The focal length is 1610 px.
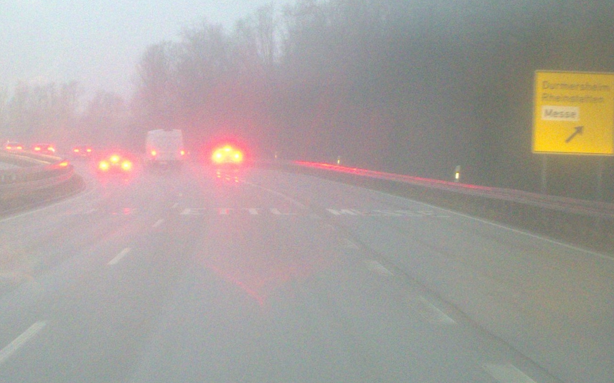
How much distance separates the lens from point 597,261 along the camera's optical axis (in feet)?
143

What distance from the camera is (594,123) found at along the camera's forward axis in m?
43.7

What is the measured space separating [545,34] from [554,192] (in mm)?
4263

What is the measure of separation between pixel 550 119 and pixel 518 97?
3.42ft

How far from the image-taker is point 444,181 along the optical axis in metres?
44.1

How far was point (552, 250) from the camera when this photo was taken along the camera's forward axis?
144 feet

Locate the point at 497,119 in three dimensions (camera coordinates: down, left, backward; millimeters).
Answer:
(-1949, -5177, -43890)

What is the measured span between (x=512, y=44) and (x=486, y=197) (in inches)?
165

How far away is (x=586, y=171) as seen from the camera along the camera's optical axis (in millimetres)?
43768

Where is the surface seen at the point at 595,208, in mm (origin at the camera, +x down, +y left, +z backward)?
(463, -7804, -43726)

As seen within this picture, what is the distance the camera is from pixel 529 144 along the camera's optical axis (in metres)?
43.9

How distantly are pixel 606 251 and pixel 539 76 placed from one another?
5030 millimetres

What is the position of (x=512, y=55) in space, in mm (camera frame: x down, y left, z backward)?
(-3670, -5603, -43850)

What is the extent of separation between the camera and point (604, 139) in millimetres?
43721

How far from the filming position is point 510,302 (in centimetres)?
4392

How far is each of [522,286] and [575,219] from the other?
232cm

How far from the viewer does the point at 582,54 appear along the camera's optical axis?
43.7 meters

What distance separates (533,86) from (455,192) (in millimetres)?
3531
